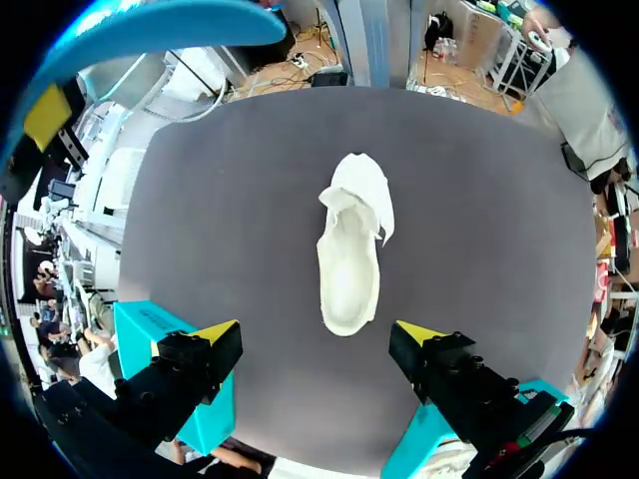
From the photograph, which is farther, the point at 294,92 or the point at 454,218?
the point at 294,92

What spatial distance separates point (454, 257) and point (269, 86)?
1.936 metres

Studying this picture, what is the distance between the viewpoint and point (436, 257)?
325 millimetres

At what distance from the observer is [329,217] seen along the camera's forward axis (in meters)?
0.273

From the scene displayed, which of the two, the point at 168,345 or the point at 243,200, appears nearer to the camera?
the point at 168,345

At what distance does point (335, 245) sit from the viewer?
0.898 ft

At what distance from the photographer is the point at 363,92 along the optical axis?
1.308 feet

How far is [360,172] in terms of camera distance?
31.5 centimetres

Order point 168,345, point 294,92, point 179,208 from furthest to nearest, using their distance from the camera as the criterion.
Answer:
point 179,208, point 294,92, point 168,345

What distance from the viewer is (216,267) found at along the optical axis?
432 millimetres

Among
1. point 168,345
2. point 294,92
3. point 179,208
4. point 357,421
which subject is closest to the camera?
point 168,345

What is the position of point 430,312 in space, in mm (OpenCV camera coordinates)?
(196, 119, 316)

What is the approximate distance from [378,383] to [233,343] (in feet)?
1.135

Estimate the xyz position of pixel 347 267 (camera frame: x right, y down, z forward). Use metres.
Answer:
(0.040, 0.031, 0.278)

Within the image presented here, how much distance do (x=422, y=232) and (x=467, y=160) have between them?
0.194 metres

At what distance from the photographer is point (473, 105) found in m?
0.326

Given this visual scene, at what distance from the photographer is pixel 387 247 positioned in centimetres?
34.9

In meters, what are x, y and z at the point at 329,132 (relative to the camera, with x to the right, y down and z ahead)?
(0.026, -0.238, 0.404)

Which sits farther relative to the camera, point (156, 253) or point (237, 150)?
point (156, 253)

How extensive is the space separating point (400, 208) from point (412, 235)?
0.052 m

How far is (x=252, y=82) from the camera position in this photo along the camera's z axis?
4.952ft

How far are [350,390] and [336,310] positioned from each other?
205 mm

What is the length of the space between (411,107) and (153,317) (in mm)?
798
